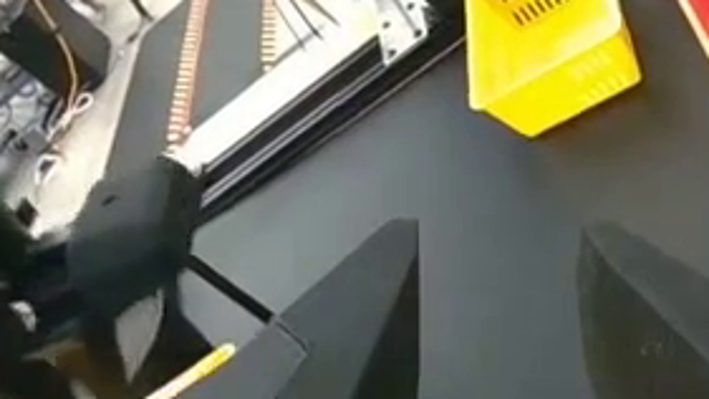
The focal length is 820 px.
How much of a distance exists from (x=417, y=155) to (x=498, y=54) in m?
0.10

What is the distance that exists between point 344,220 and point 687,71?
28.8 centimetres

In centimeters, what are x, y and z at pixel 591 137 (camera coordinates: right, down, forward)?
(15.5, -4.0, 52.1)

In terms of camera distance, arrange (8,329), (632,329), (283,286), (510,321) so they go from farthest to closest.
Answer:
(283,286) → (510,321) → (8,329) → (632,329)

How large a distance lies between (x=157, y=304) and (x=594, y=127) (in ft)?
1.08

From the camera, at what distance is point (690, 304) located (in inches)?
3.04

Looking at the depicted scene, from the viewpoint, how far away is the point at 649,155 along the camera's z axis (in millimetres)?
479

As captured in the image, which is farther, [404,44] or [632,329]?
[404,44]

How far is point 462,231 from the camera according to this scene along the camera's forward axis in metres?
0.56

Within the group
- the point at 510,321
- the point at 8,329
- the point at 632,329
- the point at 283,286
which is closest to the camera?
the point at 632,329

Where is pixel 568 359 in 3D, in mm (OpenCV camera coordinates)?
(114, 84, 436)

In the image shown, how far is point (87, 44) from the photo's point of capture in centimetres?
435.6

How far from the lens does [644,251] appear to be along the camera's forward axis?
3.65 inches

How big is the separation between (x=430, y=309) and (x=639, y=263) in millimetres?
452

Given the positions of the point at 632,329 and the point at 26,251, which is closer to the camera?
the point at 632,329

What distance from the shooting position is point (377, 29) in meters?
0.77

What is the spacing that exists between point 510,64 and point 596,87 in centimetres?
9.7

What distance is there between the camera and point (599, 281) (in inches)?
3.65

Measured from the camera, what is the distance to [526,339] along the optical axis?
46.5 centimetres

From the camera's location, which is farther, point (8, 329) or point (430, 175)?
point (430, 175)

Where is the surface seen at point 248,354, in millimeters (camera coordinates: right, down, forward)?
(-9, 13, 70)

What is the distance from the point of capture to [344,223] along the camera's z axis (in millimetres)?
656

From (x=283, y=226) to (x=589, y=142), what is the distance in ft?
0.96
